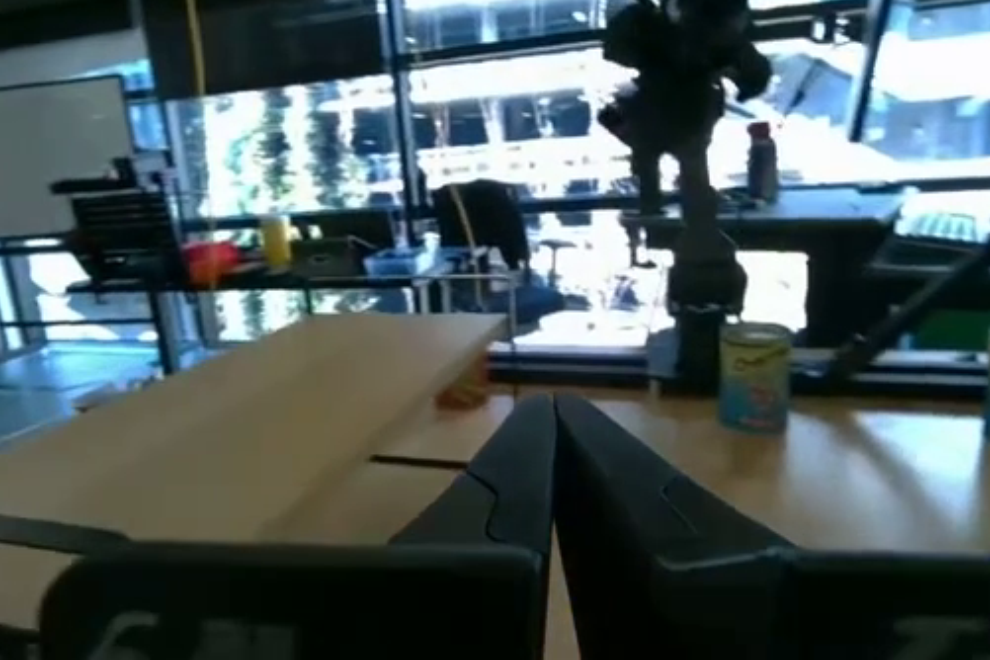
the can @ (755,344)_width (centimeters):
6.5
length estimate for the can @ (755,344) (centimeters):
10.7
